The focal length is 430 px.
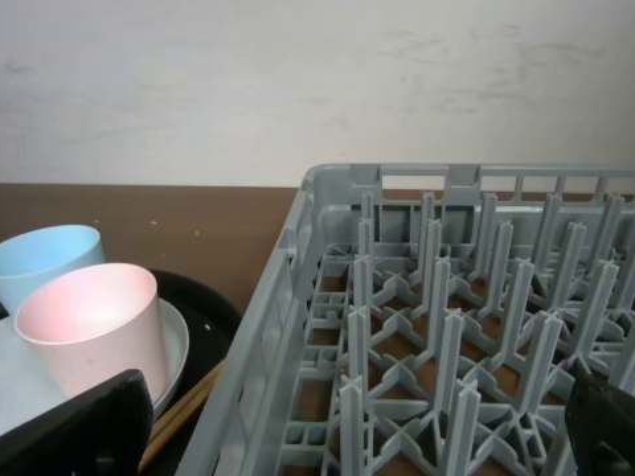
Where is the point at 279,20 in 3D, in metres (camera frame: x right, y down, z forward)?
(-0.047, -0.274, 0.544)

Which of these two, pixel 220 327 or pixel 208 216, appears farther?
pixel 208 216

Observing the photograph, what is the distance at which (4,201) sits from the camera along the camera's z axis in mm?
672

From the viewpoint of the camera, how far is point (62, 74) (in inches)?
24.80

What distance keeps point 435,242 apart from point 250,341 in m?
0.180

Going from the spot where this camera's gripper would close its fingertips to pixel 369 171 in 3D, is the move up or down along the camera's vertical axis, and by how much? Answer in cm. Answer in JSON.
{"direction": "up", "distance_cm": 10.1}

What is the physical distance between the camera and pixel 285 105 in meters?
0.594

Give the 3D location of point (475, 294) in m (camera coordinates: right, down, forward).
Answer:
(0.144, 0.051, 0.381)

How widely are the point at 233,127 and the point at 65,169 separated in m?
0.295

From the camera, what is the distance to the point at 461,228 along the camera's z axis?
439 millimetres

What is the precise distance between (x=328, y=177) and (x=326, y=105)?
0.198m

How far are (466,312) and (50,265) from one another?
0.339 m

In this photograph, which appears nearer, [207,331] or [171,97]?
[207,331]

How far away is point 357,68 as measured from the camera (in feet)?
1.817

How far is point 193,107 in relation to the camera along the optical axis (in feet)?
2.029

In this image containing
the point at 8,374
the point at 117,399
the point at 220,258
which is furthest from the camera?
the point at 220,258

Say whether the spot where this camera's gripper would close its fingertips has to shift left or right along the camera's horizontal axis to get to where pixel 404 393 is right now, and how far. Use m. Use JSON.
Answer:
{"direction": "right", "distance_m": 0.051}

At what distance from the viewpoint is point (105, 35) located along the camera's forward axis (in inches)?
23.30

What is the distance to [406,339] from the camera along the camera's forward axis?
33.7 centimetres

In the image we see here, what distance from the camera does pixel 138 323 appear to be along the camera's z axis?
260 mm

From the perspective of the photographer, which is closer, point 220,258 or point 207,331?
point 207,331

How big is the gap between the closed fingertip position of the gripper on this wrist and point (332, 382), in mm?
223

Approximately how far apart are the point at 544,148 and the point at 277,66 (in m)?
0.377

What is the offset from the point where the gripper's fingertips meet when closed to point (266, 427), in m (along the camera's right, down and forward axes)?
(-0.034, 0.066, 0.134)

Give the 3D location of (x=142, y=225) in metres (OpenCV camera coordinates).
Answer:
(-0.224, -0.016, 0.572)

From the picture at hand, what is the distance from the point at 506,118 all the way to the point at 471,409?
0.470 m

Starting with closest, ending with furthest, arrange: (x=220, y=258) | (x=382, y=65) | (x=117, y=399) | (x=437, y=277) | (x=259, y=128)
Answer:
1. (x=117, y=399)
2. (x=437, y=277)
3. (x=220, y=258)
4. (x=382, y=65)
5. (x=259, y=128)
